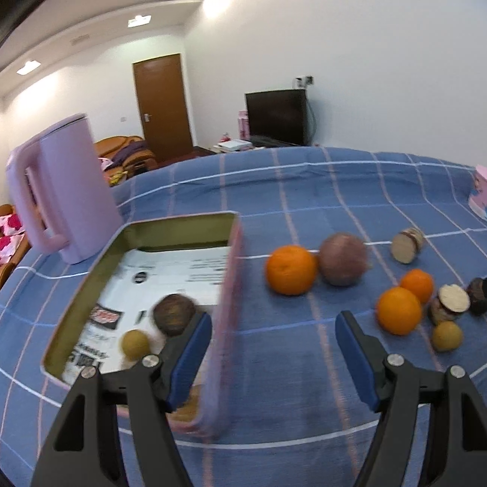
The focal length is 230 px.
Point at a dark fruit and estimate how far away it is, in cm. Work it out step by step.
Pixel: (342, 252)
Opposite edges: (340, 232), (345, 286)
Size in pixels = √((345 - 340)² + (286 - 232)²) = 54 px
Physical size ≈ 4.6 cm
Distance from the camera = focal length · physical size / size in pixels = 230 · 4.6 / 54 = 19.6 cm
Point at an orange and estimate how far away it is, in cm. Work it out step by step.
Pixel: (290, 269)
Opposite edges: (265, 270), (317, 270)
Size in pixels = 317 - 265 = 52 px
Physical size ≈ 4.4 cm
Distance from the camera = focal length · physical size / size in pixels = 230 · 4.4 / 52 = 19.5 cm
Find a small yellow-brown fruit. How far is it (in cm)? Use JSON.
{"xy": [448, 337], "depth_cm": 12.9}
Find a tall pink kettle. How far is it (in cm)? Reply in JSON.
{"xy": [82, 214], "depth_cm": 24.3}
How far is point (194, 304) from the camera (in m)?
0.169
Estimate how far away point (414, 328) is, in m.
0.149
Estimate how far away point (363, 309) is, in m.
0.183
